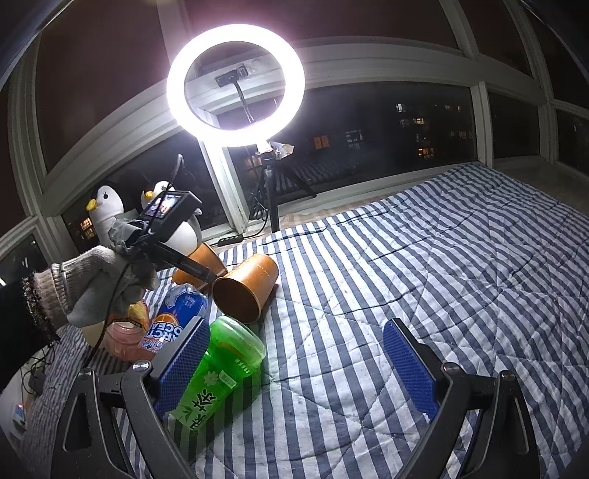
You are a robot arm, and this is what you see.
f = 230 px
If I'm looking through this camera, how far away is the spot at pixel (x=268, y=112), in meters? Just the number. 0.431
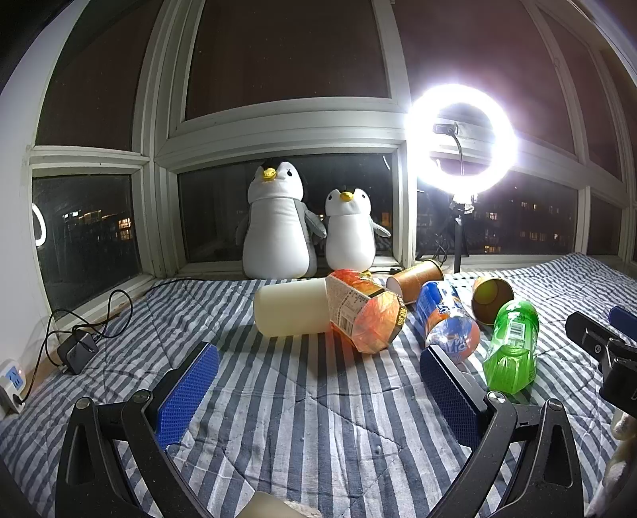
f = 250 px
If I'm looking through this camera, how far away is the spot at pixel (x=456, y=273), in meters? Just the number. 0.510
